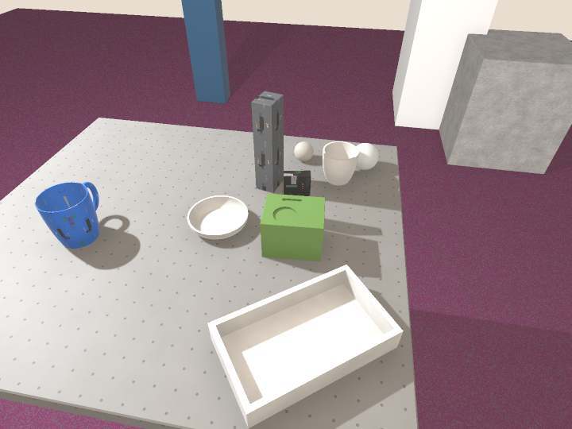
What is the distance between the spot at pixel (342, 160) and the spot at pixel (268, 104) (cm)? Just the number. 18.2
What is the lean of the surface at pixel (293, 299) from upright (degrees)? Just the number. 0
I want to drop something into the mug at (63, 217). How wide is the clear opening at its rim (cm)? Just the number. 7.5
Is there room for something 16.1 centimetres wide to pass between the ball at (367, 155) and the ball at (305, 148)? Nope.
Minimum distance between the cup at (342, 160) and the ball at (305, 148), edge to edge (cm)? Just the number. 4.5
